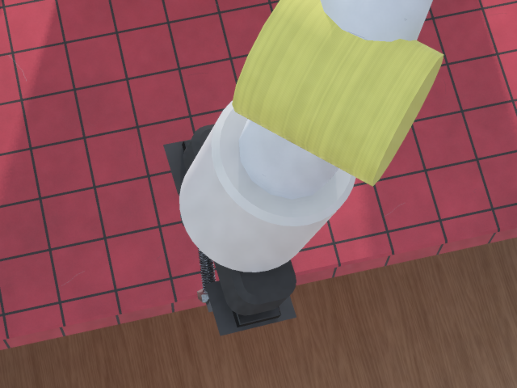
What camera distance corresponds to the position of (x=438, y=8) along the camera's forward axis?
3.463 feet

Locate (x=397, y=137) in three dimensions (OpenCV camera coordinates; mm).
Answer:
(53, -21, 501)

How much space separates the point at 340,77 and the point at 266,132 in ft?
0.193

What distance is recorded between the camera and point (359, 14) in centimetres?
49.0

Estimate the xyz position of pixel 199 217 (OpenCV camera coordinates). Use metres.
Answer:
(-0.027, 0.011, 0.604)

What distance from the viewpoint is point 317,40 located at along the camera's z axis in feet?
1.603

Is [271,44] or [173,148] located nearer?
[271,44]

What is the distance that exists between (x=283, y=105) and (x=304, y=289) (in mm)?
1224

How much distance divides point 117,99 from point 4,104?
8.7cm

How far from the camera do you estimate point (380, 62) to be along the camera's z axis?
1.595 ft

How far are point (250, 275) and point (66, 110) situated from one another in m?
0.424

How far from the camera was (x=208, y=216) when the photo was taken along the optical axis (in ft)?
1.952

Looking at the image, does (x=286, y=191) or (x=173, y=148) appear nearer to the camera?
(x=286, y=191)

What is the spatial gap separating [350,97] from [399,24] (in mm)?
35

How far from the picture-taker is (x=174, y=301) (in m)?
0.966

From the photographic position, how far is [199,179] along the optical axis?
1.943ft

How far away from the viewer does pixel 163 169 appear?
100.1cm

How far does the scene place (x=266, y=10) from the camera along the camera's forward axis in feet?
3.445

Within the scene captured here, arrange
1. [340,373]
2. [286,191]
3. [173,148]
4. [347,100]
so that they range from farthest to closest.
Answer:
1. [340,373]
2. [173,148]
3. [286,191]
4. [347,100]

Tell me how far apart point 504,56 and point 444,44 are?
48 millimetres

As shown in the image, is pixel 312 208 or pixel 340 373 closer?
pixel 312 208

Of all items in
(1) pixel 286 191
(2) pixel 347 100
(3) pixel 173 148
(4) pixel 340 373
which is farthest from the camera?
(4) pixel 340 373

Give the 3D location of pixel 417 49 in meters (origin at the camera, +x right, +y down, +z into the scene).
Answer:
(0.059, -0.054, 0.494)
